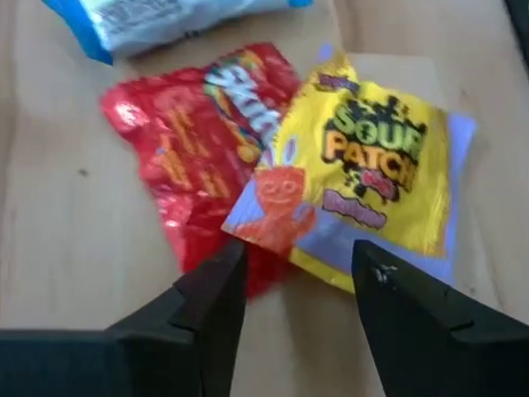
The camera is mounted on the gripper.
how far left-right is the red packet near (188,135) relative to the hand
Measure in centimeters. Roughly 3.6 cm left for the red packet near (188,135).
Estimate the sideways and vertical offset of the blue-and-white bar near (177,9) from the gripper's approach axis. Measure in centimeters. In the gripper frame, pointing the fingers straight at the blue-and-white bar near (177,9) calls for a shift of 4.3 cm left and 7.3 cm up.
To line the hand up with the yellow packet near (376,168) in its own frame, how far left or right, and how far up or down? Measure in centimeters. The in-plane displacement from the gripper axis to the yellow packet near (376,168) amounts to 2.5 cm right and 2.2 cm up.
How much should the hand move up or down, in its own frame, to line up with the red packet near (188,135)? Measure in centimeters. The up/down offset of the red packet near (188,135) from the tool axis, in the gripper's frame, is 3.3 cm up.
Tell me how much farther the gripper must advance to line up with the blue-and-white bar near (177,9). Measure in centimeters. Still 4.9 cm.
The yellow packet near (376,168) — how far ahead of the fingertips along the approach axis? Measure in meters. It's 0.023 m.
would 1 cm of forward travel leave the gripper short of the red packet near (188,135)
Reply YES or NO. YES.
